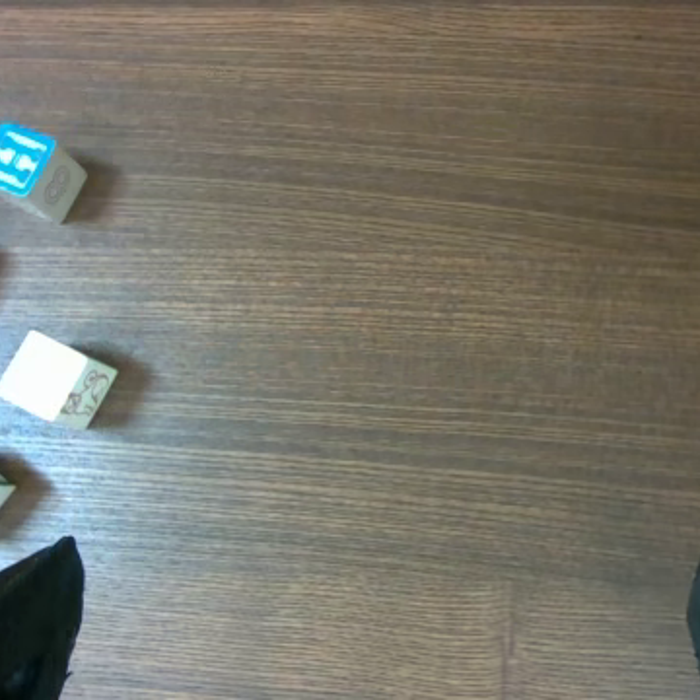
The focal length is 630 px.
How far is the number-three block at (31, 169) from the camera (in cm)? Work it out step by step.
Real size ≈ 3.4 cm
Edge pixels: (13, 202), (50, 138)
Size in pixels = √((50 - 13)² + (202 - 138)²) = 74 px
Distance from the camera = focal length × real size / size in pixels = 630 × 3.4 / 74 = 28.9 cm
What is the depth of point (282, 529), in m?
0.272
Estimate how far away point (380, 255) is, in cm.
30.2
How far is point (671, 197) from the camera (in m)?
0.304
